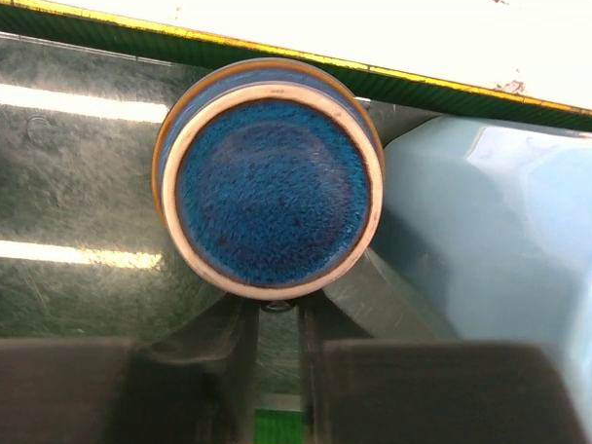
The depth at point <402, 257> is 0.12 m.
The blue mug at pixel <270, 171> appears at a camera distance of 0.09 m.
From the blue mug at pixel <270, 171> to point <188, 282> it is 0.10 m.
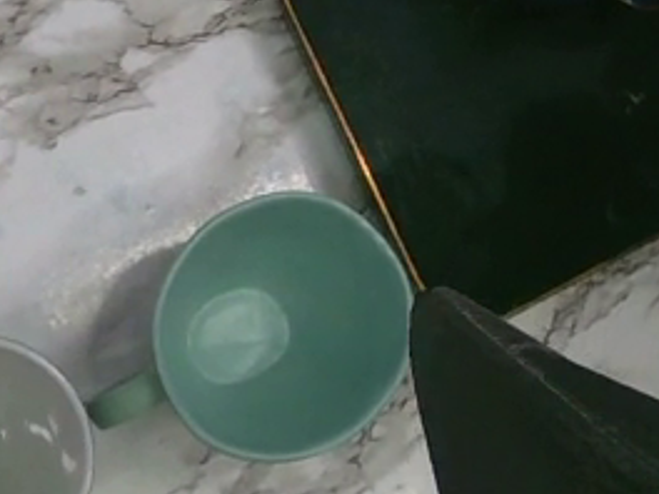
The depth at point <198, 310> is 0.37 m.
The tray at pixel <468, 101> appears at a camera distance of 0.44 m.
From point <283, 113> to the tray at pixel <468, 101> it is 0.09 m.
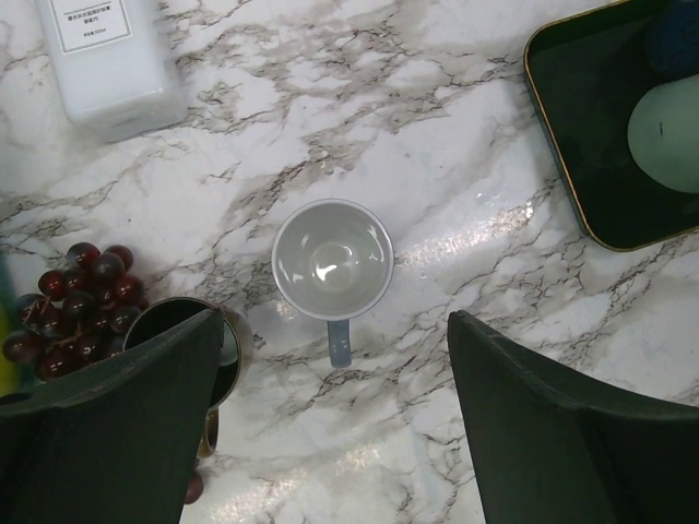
The depth at the upright grey mug at pixel <333, 261> is 0.33 m.
The dark gold-rimmed cup at pixel <164, 316> appears at a camera distance of 0.24 m.
From the white bottle at pixel <110, 56> to point <240, 130> it is 0.10 m.
